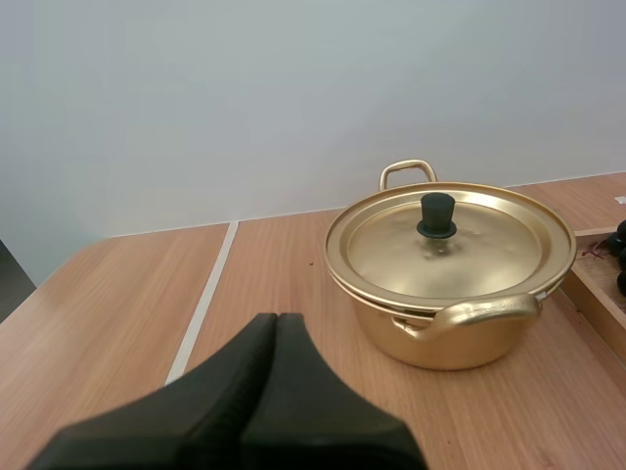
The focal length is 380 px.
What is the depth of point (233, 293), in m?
0.374
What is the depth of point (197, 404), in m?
0.063
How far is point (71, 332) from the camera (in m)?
0.358
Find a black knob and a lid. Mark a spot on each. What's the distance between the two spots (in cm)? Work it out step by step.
Black knob: pixel (435, 224), depth: about 26.4 cm
Lid: pixel (426, 247), depth: about 25.9 cm
Difference across the image: about 1.7 cm
Depth difference = 26.4 - 25.9 = 0.5 cm
Distance = sqrt(difference across the image^2 + depth difference^2) = sqrt(1.7^2 + 0.5^2) = 1.8 cm
